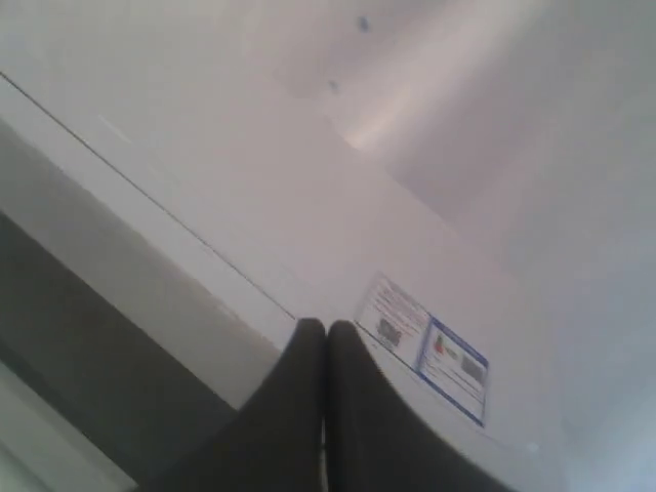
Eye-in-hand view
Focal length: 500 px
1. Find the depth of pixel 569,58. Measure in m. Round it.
0.45
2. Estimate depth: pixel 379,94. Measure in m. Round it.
0.50
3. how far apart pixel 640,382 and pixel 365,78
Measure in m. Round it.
0.40
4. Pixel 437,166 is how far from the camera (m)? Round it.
0.50
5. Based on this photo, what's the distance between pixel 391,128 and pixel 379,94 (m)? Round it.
0.03
